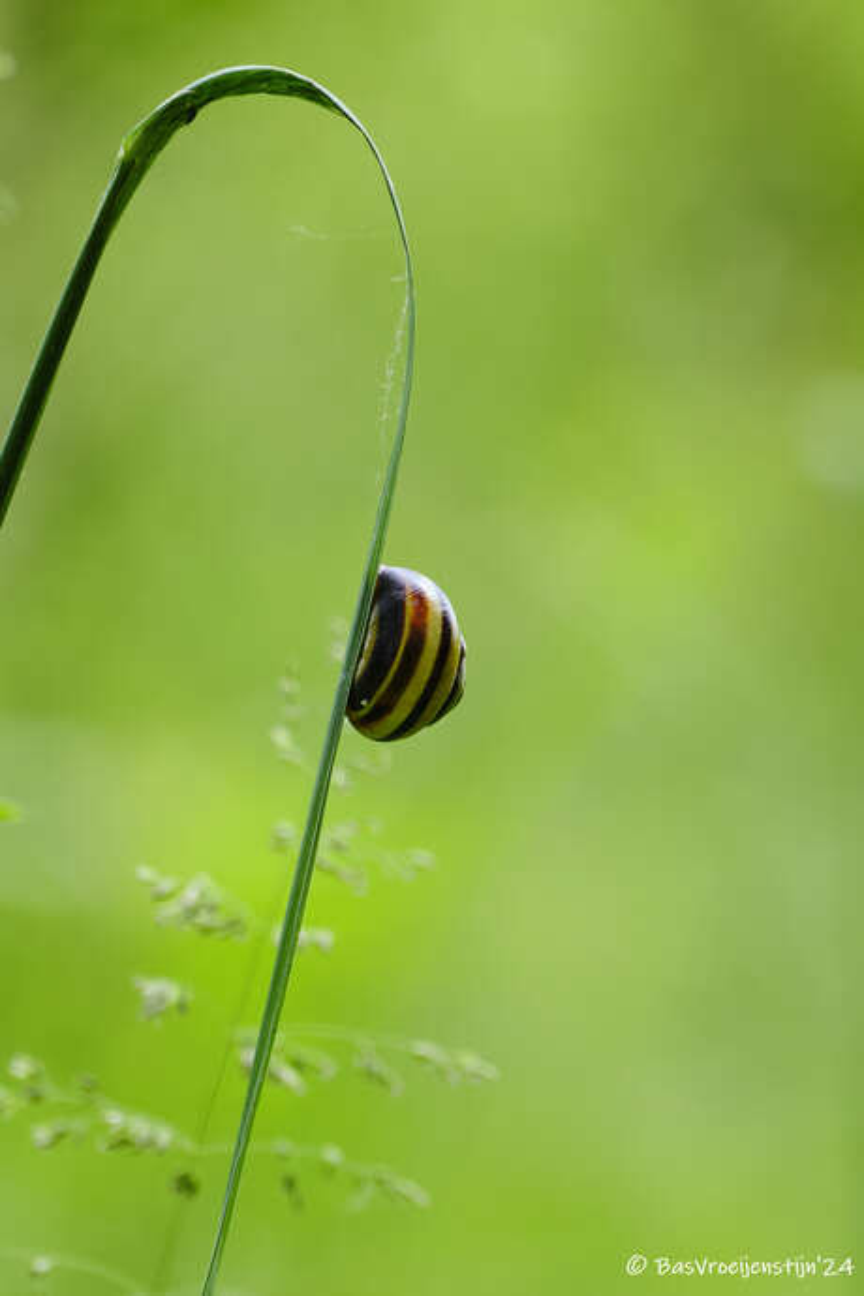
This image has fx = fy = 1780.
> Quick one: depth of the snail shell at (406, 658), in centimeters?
20.9 centimeters
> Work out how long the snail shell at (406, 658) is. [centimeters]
2.0 centimeters
